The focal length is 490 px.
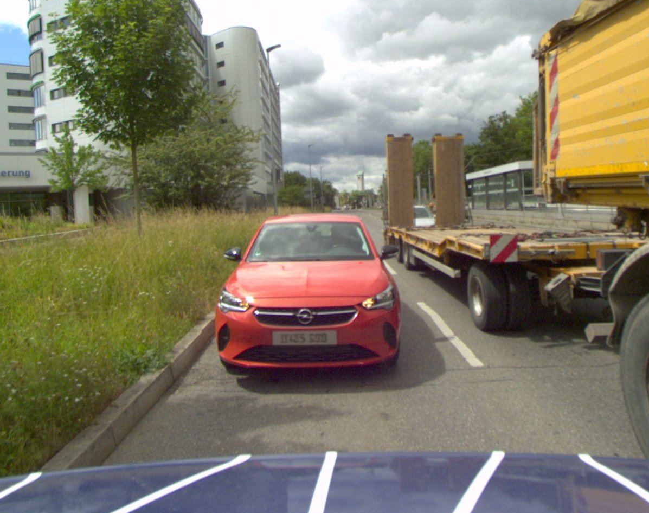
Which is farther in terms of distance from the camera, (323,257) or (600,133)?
(323,257)

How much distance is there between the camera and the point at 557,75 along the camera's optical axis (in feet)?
10.3

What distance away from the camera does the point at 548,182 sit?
344cm

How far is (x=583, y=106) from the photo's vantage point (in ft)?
9.34

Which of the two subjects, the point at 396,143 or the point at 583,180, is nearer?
the point at 583,180

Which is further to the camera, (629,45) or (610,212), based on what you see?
(610,212)

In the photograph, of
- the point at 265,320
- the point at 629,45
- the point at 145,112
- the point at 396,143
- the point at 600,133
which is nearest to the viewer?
the point at 629,45

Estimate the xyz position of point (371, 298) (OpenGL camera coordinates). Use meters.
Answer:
(0.42, -0.35, -4.39)

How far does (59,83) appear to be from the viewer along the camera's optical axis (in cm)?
1067

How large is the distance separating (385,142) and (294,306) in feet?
35.0

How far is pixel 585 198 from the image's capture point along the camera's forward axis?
2926 millimetres

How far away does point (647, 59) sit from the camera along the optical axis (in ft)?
7.33

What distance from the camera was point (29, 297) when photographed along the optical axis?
6.12 metres

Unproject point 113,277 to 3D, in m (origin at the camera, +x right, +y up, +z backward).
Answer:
(-2.90, -0.27, -6.95)

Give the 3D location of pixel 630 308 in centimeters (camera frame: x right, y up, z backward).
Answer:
(174, -29, -280)

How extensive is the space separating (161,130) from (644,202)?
399 inches

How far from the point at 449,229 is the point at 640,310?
31.0ft

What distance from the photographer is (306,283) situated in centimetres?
467

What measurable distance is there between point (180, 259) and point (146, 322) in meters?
2.33

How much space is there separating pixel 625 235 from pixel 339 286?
2503mm

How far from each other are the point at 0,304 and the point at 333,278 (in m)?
3.98

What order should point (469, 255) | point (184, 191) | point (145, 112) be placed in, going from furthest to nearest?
point (184, 191) > point (145, 112) > point (469, 255)

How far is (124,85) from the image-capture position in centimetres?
1007
